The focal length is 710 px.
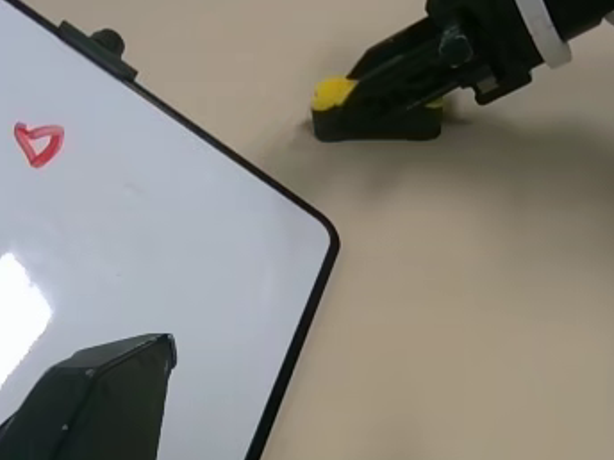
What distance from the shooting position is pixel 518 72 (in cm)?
31.7

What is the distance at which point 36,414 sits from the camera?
0.227 ft

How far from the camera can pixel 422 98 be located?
33.8 cm

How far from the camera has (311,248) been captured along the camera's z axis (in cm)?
28.3

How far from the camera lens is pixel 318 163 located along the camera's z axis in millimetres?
365

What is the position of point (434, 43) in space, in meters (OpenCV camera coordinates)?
(0.058, -0.084, 0.324)

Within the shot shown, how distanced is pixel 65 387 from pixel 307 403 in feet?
0.577

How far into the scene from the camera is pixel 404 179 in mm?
350

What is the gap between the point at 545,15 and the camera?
0.968ft

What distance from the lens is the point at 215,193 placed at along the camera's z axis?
26.3cm

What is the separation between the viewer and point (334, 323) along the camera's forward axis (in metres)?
0.275

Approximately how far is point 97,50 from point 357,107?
0.437 ft

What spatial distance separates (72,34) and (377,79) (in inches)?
5.63

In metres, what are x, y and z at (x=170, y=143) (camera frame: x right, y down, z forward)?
(-0.049, -0.031, 0.261)

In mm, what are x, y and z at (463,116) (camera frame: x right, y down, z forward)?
(85, -61, 384)

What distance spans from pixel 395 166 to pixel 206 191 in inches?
5.04
